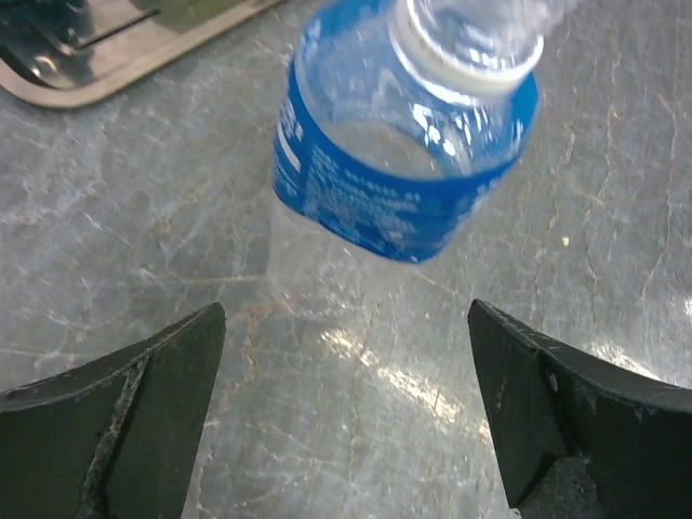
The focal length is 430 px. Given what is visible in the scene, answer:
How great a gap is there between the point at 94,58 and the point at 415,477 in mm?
320

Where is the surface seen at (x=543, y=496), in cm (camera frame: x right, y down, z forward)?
(4.2, 5.2, 9.2)

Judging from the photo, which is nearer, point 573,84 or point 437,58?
point 437,58

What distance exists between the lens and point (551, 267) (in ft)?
1.02

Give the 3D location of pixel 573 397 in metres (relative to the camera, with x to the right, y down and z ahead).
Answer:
(0.042, 0.025, 0.079)

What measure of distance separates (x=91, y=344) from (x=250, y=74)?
200 mm

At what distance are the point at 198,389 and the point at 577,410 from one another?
99mm

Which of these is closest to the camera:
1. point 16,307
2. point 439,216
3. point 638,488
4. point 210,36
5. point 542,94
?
point 638,488

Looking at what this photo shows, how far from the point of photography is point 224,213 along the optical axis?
257mm

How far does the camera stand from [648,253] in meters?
0.34

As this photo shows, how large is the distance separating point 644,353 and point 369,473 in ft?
0.75

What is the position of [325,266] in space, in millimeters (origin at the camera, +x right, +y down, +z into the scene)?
(-16, 3, 264)

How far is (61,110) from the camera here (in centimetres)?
24.9

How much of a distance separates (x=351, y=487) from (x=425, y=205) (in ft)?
0.60

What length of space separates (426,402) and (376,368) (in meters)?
0.04

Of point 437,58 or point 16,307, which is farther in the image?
point 16,307

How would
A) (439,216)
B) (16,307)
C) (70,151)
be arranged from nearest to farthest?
(439,216), (16,307), (70,151)

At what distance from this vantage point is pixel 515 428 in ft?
0.35

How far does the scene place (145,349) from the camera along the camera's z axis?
0.10 meters

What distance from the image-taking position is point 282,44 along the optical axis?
309 mm

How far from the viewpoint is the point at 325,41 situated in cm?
9.9

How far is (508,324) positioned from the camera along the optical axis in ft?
0.37

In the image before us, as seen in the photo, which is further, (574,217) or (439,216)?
(574,217)
